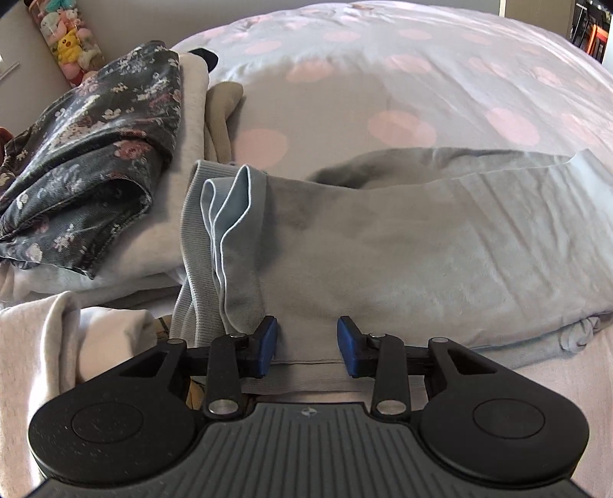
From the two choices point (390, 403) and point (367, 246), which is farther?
point (367, 246)

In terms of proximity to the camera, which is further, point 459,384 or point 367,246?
point 367,246

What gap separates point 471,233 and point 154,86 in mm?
293

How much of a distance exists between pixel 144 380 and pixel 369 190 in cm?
17.3

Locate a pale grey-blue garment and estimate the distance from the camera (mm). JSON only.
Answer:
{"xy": [382, 244], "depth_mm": 172}

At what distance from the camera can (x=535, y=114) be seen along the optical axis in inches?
10.24

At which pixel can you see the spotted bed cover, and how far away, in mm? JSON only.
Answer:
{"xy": [422, 76], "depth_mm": 320}

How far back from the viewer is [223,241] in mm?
130

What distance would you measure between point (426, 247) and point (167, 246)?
161 mm

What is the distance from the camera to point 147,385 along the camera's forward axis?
6.2 cm

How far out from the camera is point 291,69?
365 millimetres

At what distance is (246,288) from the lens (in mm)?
141

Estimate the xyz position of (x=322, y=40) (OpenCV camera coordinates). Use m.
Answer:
(0.027, -0.409, 0.429)

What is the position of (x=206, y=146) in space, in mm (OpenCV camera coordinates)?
(-89, -96, 229)

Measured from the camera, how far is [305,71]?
0.355 meters

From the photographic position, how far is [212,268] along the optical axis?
0.447 feet

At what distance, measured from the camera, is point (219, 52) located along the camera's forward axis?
0.486 metres

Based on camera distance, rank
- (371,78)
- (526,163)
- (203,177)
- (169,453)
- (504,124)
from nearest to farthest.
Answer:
(169,453), (203,177), (526,163), (504,124), (371,78)

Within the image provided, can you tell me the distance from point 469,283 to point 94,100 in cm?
34.0
